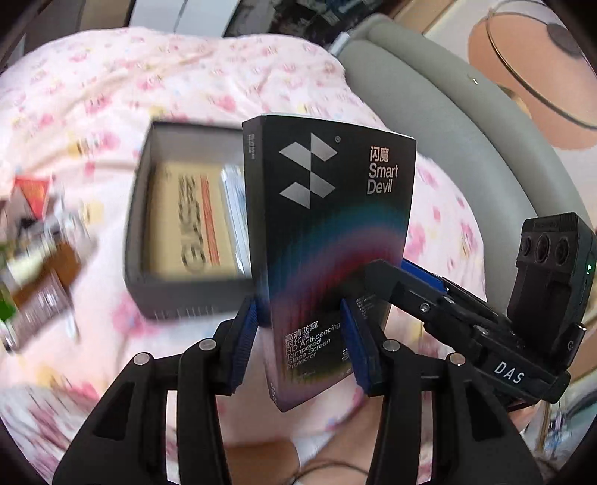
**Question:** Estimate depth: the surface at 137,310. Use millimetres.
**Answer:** Approximately 241 millimetres

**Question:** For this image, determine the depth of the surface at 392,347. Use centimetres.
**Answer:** Approximately 7.7 centimetres

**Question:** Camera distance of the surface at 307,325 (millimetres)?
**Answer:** Approximately 118 millimetres

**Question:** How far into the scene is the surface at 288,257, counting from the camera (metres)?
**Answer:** Approximately 0.101 metres

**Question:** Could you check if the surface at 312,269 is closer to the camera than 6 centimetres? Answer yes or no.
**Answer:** No

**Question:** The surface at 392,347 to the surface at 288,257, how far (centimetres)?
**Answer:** Approximately 5.8 centimetres

